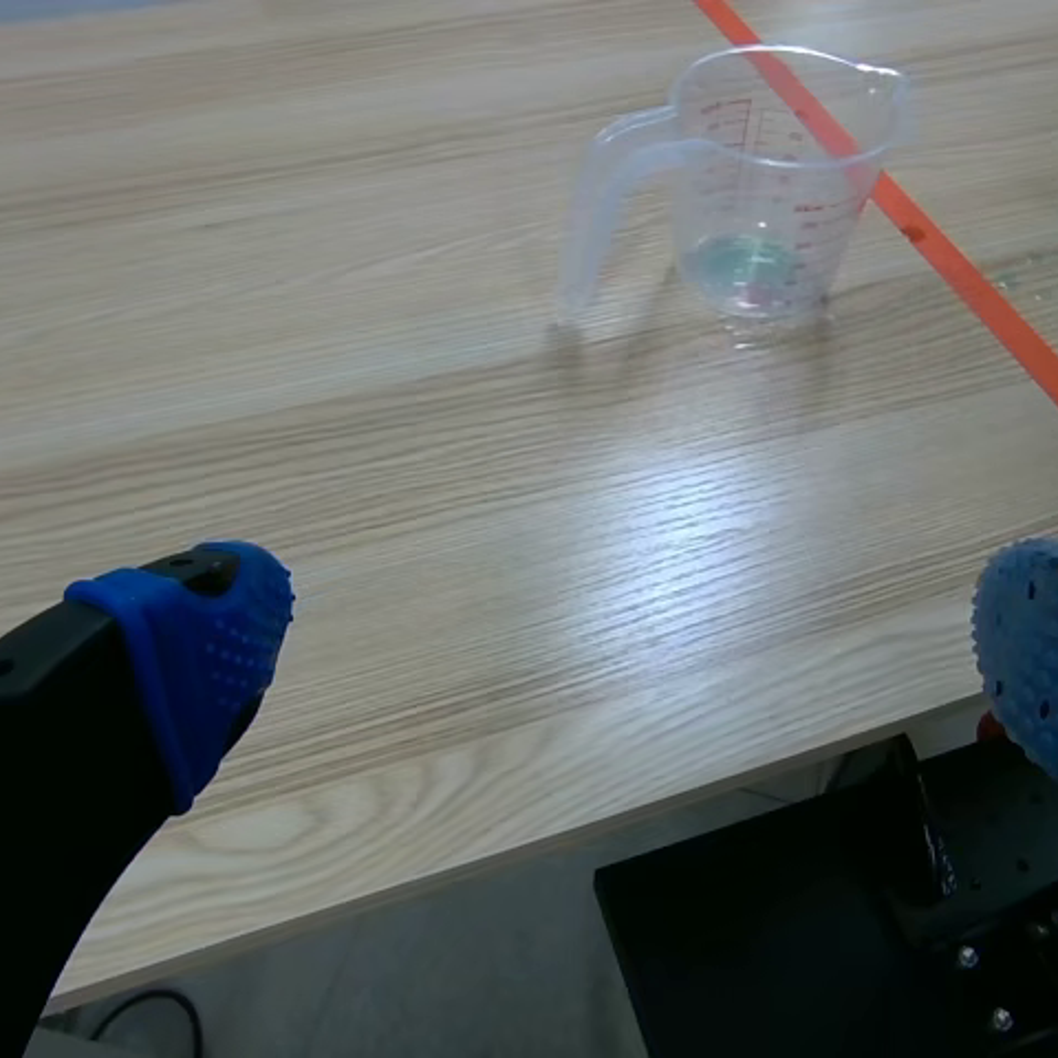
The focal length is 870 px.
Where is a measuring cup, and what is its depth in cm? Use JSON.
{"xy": [774, 177], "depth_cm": 32.3}
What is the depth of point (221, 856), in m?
0.257
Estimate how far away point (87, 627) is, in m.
0.082
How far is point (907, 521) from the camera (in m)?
0.332
